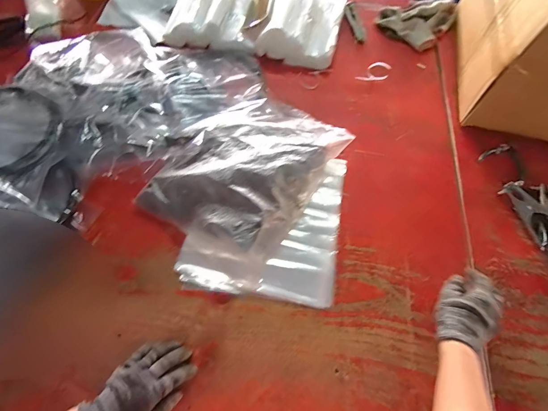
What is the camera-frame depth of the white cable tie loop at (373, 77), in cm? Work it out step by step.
Edge pixels: (354, 77), (388, 76)
Real size across the line of sight ≈ 8.5 cm
Size in pixels = √((388 - 354)² + (77 - 76)²) = 34 px
Focal length ≈ 300 px
Depth = focal length × real size / size in pixels = 300 × 8.5 / 34 = 75.0 cm
